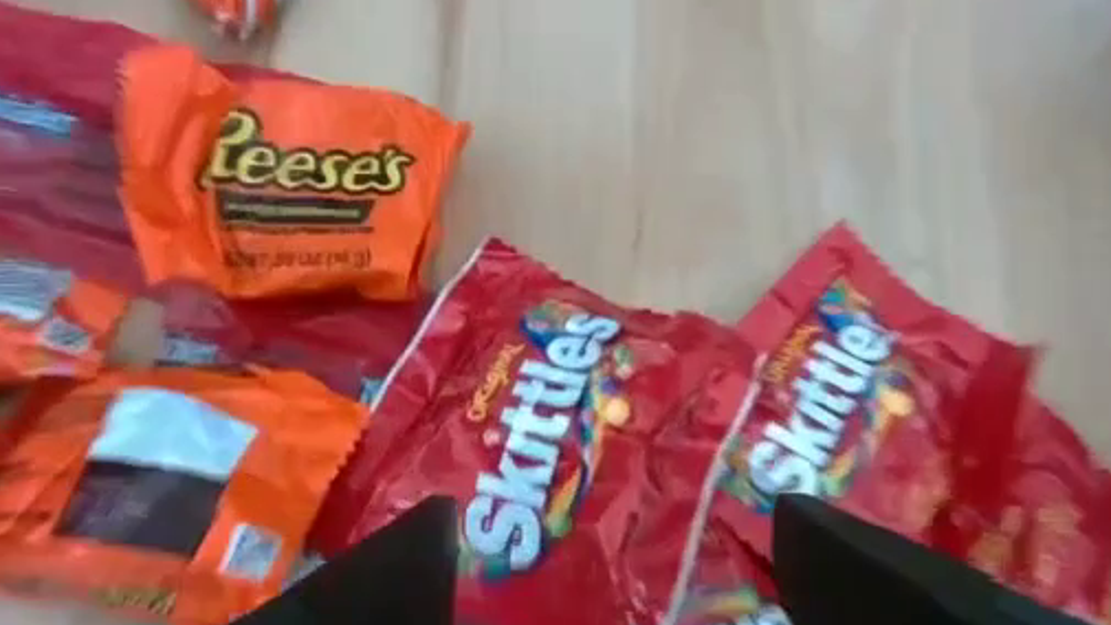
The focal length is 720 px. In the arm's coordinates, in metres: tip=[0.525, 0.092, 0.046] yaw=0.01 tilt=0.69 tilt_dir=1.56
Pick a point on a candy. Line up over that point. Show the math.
Candy: pixel (568, 439)
Going straight down, the gripper lands at: (604, 540)
Offset right in the picture ~ -0.006 m
Offset up in the picture ~ 0.019 m
Picture right, in the arm's axes = (cos(yaw), sin(yaw)) = (cos(0.01), sin(0.01)) = (1.000, 0.010)
Picture up, in the arm's axes = (-sin(yaw), cos(yaw)) = (-0.010, 1.000)
Move = offset right * picture right + offset up * picture up = -0.006 * (1.000, 0.010) + 0.019 * (-0.010, 1.000) = (-0.006, 0.019) m
Goal = tip + move = (0.525, 0.092) + (-0.006, 0.019) = (0.519, 0.111) m
Distance to move = sqrt((-0.006)**2 + 0.019**2) = 0.01992 m
Lined up already (within 0.02 m)? 0.01992 < 0.02, so yes
